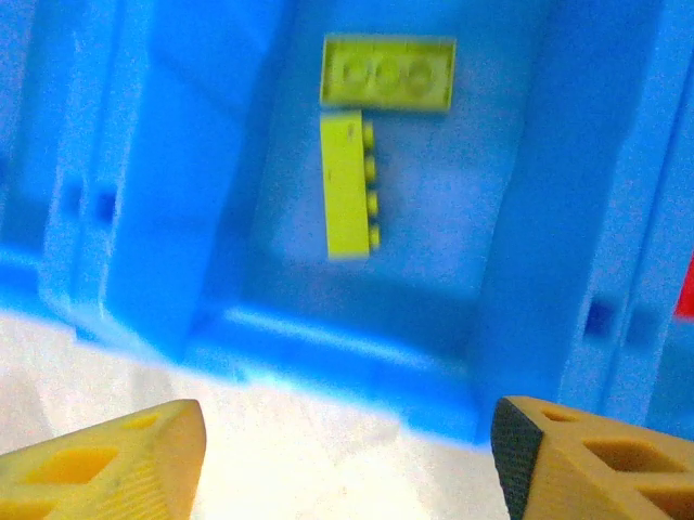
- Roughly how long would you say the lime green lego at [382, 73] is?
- about 64 millimeters
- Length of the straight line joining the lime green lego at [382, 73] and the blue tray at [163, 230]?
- about 132 millimeters
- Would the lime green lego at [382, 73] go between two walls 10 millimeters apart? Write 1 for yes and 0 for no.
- 0
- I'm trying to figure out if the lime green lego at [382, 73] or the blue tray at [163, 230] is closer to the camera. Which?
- the blue tray
